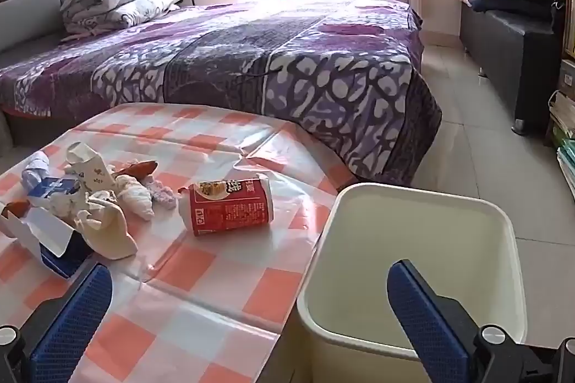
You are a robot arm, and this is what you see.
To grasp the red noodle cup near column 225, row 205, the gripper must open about 5 cm.
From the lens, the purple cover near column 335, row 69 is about 60 cm away.
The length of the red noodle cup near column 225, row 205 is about 10 cm.
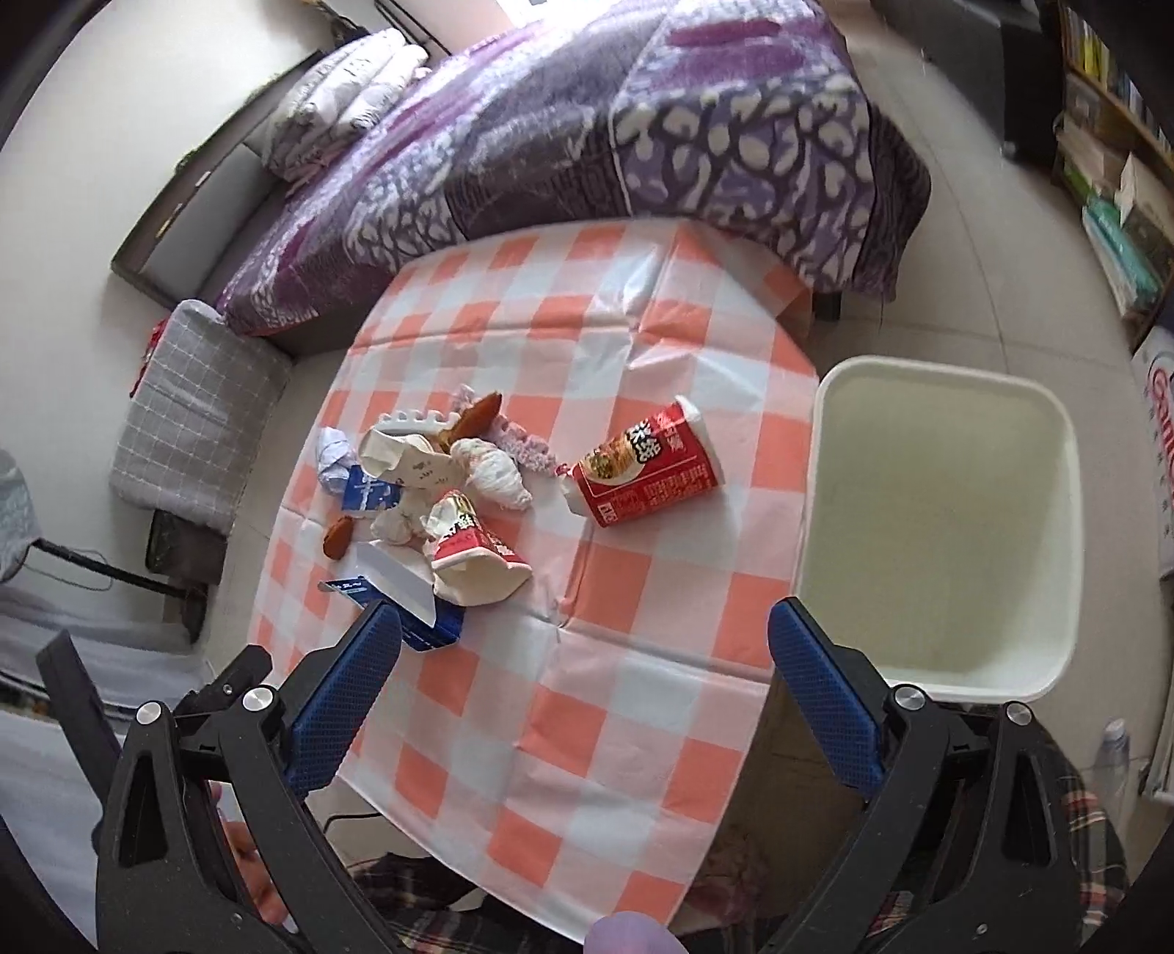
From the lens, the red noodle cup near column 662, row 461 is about 28 cm away.
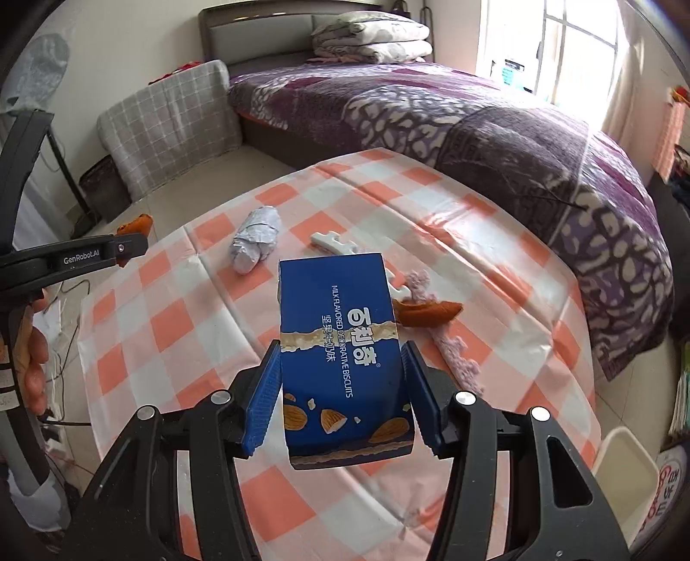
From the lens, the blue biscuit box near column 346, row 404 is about 10 cm away.
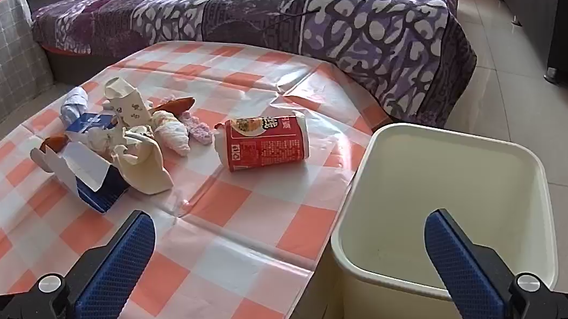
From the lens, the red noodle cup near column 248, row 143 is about 35 cm away.
